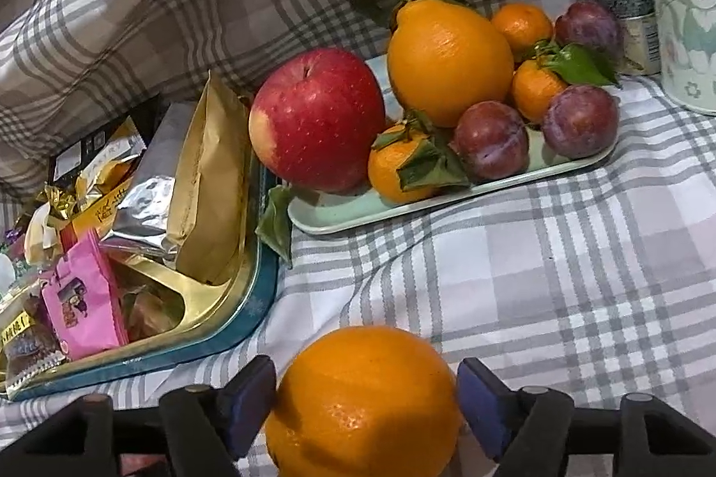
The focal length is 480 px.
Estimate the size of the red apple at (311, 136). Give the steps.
True span ≈ 7.7 cm
Opposite edges: (295, 185), (341, 49)
Span in pixels = √((341 − 295)² + (185 − 49)²) = 144 px
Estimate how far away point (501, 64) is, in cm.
22.7
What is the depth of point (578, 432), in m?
0.085
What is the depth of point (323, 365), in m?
0.135
